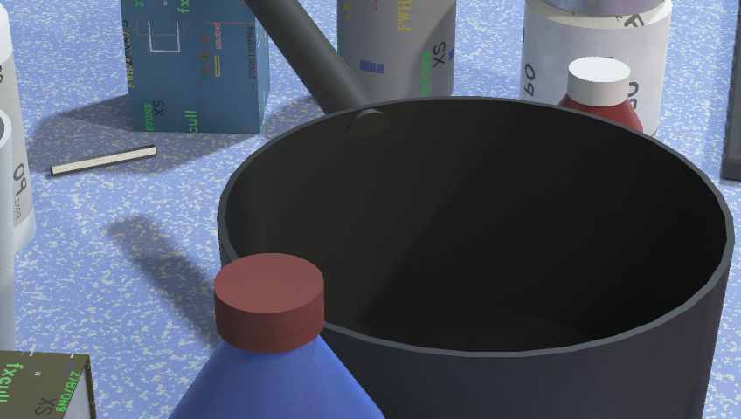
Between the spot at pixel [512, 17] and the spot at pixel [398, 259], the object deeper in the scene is the spot at pixel [512, 17].
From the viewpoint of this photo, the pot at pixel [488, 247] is 67.6 centimeters away.
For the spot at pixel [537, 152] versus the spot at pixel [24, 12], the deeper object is the spot at pixel [24, 12].
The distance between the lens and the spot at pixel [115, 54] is 96.2 centimeters.
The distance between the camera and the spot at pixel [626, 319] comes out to 65.0 centimeters.
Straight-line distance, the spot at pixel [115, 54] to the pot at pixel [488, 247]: 38.7 centimeters.
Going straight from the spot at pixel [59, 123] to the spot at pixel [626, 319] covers 39.4 centimeters.
